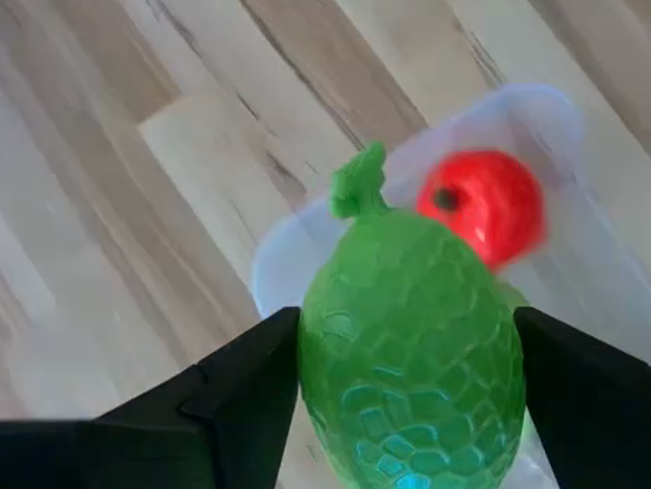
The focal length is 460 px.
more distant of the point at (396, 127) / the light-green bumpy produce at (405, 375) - the point at (396, 127)
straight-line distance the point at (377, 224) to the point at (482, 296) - 2.7 centimetres
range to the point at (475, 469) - 8.2 centimetres
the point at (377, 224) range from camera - 10.0 centimetres
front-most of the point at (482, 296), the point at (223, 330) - the point at (482, 296)
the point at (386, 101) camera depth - 24.7 centimetres
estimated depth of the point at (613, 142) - 23.4 centimetres
